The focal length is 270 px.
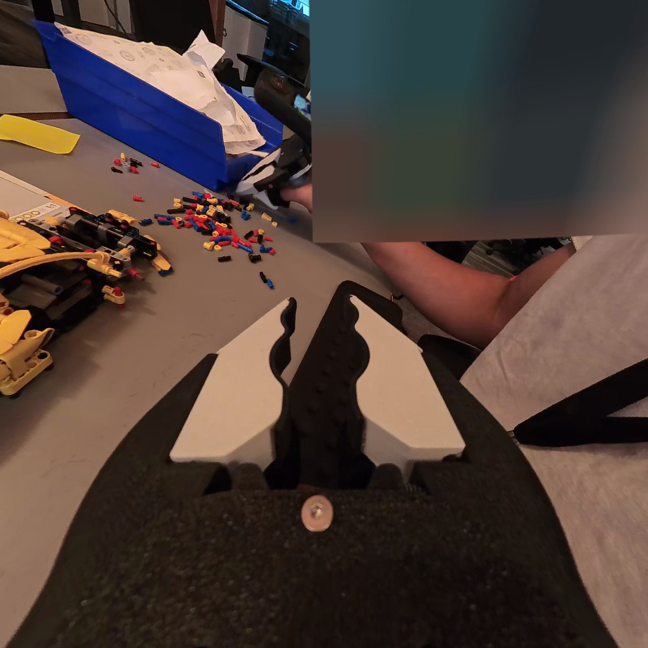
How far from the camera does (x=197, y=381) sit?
0.08 meters

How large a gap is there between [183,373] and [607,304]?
1.136 ft

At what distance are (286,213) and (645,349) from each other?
470mm

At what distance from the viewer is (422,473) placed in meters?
0.06

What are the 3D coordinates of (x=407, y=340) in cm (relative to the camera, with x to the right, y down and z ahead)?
(3.1, 0.6, 10.1)

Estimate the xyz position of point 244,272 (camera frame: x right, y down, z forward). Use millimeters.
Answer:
(-100, -65, 343)

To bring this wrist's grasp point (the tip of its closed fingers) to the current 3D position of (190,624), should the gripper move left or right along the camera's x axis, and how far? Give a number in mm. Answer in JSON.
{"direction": "left", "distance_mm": 19}

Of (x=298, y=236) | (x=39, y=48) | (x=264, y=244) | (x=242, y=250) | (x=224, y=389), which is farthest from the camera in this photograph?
(x=39, y=48)

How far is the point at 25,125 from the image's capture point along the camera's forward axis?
0.37 metres

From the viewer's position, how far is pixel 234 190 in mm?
468

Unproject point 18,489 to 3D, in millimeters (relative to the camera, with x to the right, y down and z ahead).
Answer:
(-171, 93, 152)

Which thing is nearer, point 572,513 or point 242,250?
point 572,513

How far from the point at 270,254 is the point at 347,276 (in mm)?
123

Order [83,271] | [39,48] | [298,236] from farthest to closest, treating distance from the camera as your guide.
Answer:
1. [39,48]
2. [298,236]
3. [83,271]

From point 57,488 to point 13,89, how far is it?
24.29 inches

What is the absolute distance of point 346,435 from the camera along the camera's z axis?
8.89 inches

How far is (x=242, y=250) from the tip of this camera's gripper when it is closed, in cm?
25.9

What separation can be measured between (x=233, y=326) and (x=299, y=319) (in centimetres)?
7.7

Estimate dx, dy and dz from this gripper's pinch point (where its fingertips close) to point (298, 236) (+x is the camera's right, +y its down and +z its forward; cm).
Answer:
(-4.2, -13.1, 29.8)

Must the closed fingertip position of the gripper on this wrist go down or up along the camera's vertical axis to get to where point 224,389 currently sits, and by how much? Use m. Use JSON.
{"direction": "down", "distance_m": 0.034}

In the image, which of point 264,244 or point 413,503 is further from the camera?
point 264,244

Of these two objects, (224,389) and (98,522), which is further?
(224,389)

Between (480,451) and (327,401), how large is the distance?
0.18 metres

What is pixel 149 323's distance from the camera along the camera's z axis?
0.816 feet

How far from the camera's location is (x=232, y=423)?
0.229 ft

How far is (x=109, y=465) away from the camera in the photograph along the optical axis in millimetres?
62

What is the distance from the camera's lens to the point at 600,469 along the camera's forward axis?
6.82 inches
